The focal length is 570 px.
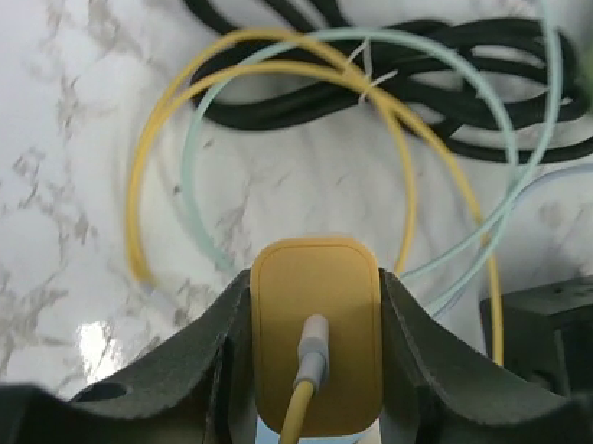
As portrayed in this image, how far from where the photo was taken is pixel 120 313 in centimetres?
23.0

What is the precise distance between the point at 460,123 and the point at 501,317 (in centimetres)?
8.2

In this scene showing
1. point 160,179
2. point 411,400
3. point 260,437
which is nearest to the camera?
point 411,400

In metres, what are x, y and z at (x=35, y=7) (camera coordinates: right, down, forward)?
(-0.104, -0.086, 0.229)

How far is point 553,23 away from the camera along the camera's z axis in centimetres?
26.3

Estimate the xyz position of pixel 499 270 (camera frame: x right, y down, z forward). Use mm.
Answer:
(94, 22, 255)

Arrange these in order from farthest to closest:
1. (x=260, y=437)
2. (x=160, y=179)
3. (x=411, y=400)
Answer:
(x=160, y=179)
(x=260, y=437)
(x=411, y=400)

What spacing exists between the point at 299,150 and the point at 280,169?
0.038 feet

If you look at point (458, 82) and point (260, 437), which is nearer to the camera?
point (260, 437)

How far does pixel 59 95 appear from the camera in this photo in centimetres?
22.9

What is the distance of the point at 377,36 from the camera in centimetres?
21.4

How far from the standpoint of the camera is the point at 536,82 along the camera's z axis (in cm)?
24.1

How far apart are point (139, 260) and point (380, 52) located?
12.6cm

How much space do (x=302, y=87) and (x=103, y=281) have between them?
0.375 ft

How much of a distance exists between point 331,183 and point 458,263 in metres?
0.07

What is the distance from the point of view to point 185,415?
6.9cm

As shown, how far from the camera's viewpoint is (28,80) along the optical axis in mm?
228

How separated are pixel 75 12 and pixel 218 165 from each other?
84 millimetres

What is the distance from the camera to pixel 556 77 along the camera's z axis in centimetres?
20.9

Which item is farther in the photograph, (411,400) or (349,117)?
(349,117)

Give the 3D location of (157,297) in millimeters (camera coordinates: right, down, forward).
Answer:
(-56, 31, 233)

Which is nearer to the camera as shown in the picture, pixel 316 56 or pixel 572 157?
pixel 316 56

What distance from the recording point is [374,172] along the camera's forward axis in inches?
9.76
